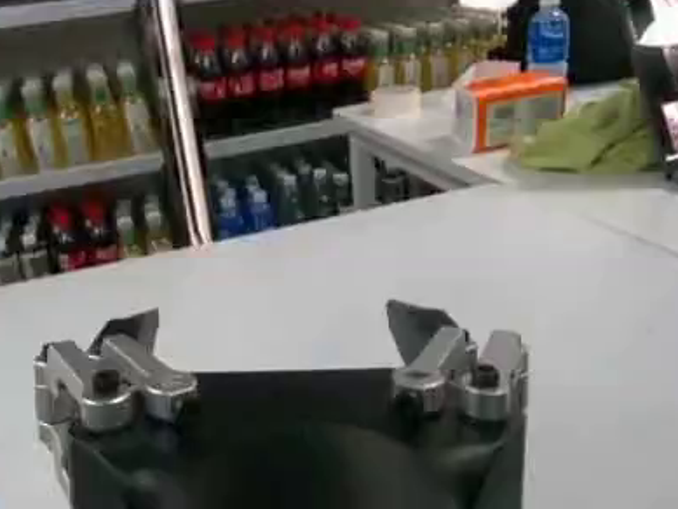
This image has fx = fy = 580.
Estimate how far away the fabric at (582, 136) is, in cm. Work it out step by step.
Physical span: about 8.6 cm
Opposite edges: (571, 112), (601, 173)
Span in pixels = sqrt((601 - 571)^2 + (173 - 112)^2) = 68 px
Depth = focal length * physical span / span in pixels = 580 * 8.6 / 68 = 73.4 cm
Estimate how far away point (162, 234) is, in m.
1.407
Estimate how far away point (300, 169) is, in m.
1.520
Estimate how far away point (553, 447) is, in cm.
31.4
